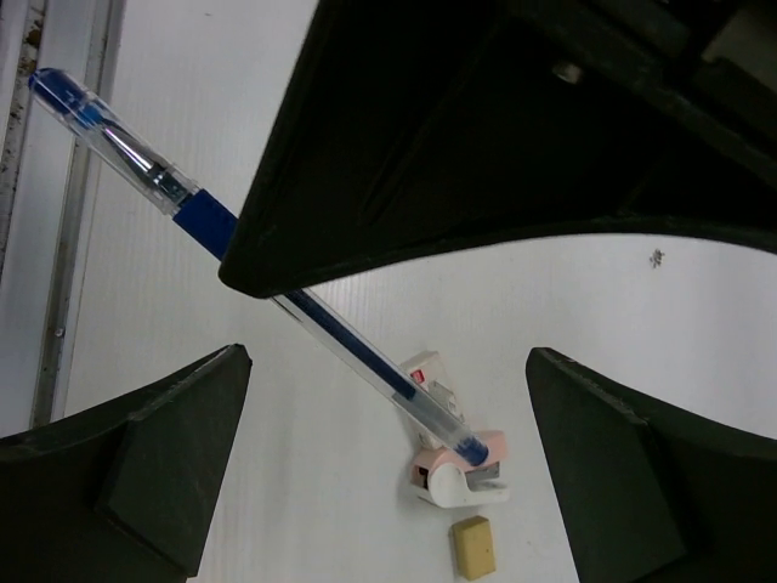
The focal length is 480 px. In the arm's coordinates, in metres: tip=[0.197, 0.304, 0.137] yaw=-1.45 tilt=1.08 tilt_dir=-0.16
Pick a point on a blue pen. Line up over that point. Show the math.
Blue pen: pixel (81, 112)
Where the gripper would land: (275, 360)
Gap right in the picture ≈ -0.084 m
Gap up in the picture ≈ 0.050 m
Picture right, in the arm's axes = (cos(yaw), sin(yaw)) = (cos(-1.45), sin(-1.45)) = (0.121, -0.993)
Picture up, in the arm's axes = (-sin(yaw), cos(yaw)) = (0.993, 0.121)
Move = gap right × picture right + gap up × picture up = -0.084 × (0.121, -0.993) + 0.050 × (0.993, 0.121) = (0.039, 0.089) m
Target = tip + move = (0.197, 0.304) + (0.039, 0.089) = (0.236, 0.393) m
Distance to move = √(0.039² + 0.089²) = 0.097 m
Lined up already (within 0.02 m)? 0.097 ≥ 0.02, so no
